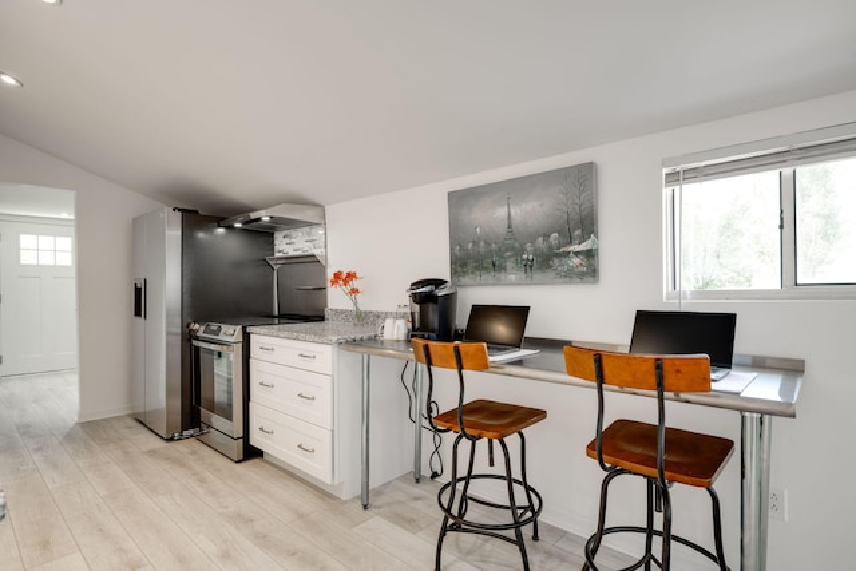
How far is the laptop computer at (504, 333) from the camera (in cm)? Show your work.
Opposite edges: (472, 305), (536, 352)
Actual span ≈ 41.4 cm
Span in pixels = √((536 − 472)² + (352 − 305)²) = 79 px
Focal length ≈ 430 px
Distance from the camera = focal length × actual span ÷ span in pixels = 430 × 41.4 ÷ 79 = 225.3 cm
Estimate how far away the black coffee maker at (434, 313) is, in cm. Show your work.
Opposite edges: (433, 278), (433, 340)
Actual span ≈ 35.2 cm
Span in pixels = 340 − 278 = 62 px
Distance from the camera = focal length × actual span ÷ span in pixels = 430 × 35.2 ÷ 62 = 244.1 cm
